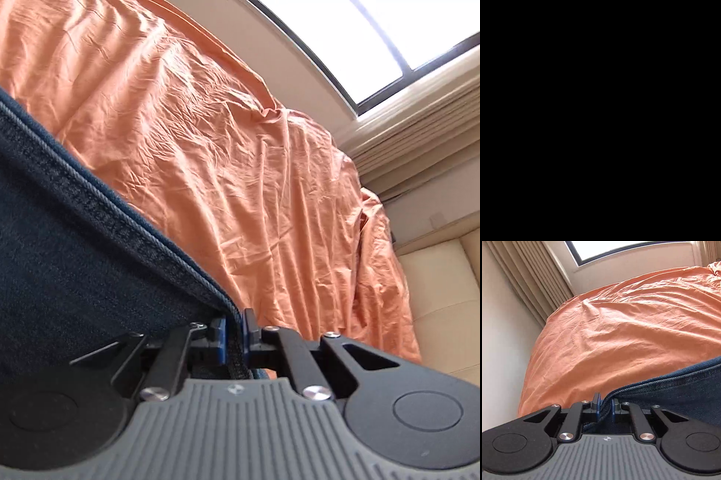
how far away is the orange sheet at 624,329 from the camera in this shot
0.40 meters
What is the true 3D distance from pixel 647,262 to the orange sheet at 624,329?
1.24 meters
If I'm looking through this camera, how far away is pixel 562,252?
1.01 meters
What is the distance between pixel 677,275 and pixel 562,252, measured point to point?
1.11 meters
Is it pixel 677,275 or pixel 489,346 that's farther from the camera?
Pixel 489,346
Estimate how far from the lens pixel 675,289 is.
0.47 meters
